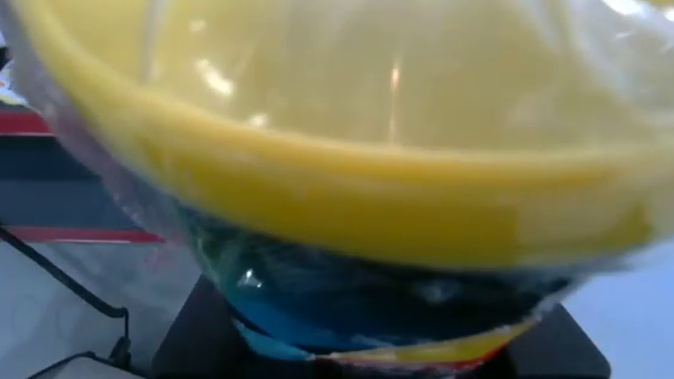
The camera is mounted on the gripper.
Straight-line distance, the spot at pixel (582, 314) to the spot at pixel (647, 329)? I need it in meters. 0.18
What distance is the spot at pixel (121, 270) from the camera at? I need it in meters. 0.97
Find the depth of the spot at pixel (655, 316). I need it in meters. 1.11
How far does the camera sit from the spot at pixel (45, 148)? I need it in meters. 0.98
What depth would a depth sensor at the camera report for the spot at pixel (3, 177)? I need it in meters. 0.95
